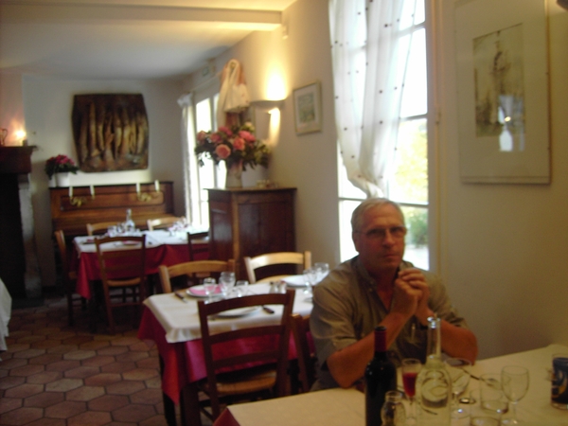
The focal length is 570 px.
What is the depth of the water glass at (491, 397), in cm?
161.5
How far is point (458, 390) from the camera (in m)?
1.557
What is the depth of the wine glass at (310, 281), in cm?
299.9
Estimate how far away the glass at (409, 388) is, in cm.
148.1
